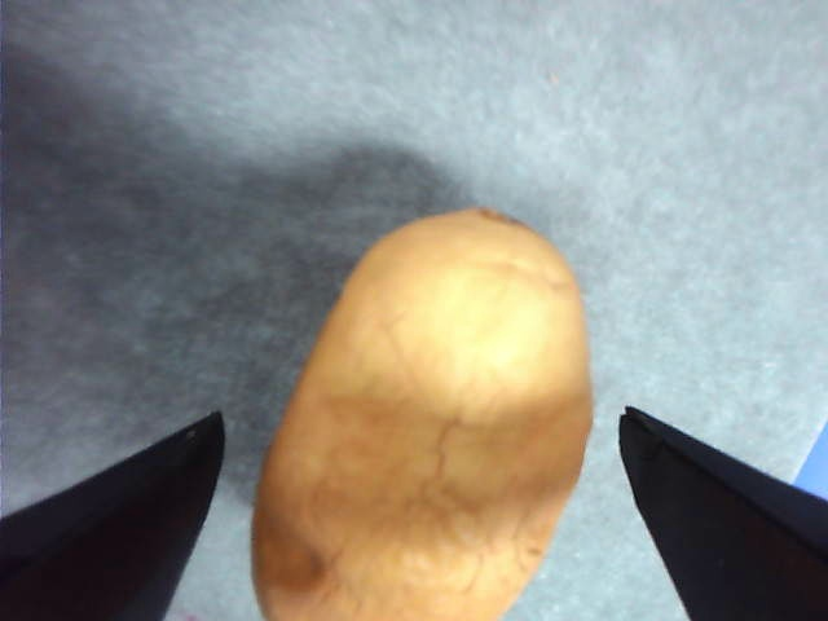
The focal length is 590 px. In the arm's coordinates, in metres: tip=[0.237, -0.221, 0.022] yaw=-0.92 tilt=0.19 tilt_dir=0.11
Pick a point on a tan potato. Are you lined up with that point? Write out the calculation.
Tan potato: at (421, 468)
Going straight down, the gripper lands at: (423, 430)
Error right in the picture ≈ -0.004 m
Error up in the picture ≈ 0.010 m, ignoring height (the point only appears below the landing spot because of the viewpoint)
Picture right, in the arm's axes = (cos(yaw), sin(yaw)) = (cos(-0.92), sin(-0.92)) = (0.606, -0.796)
Picture up, in the arm's axes = (-sin(yaw), cos(yaw)) = (0.796, 0.606)
Move = error right · picture right + error up · picture up = -0.004 · (0.606, -0.796) + 0.010 · (0.796, 0.606) = (0.006, 0.009) m
Goal = tip + move = (0.237, -0.221) + (0.006, 0.009) = (0.243, -0.212) m
Length of the move = √(0.006² + 0.009²) = 0.011 m
Lined up (within 0.02 m)? 0.011 < 0.02, so yes
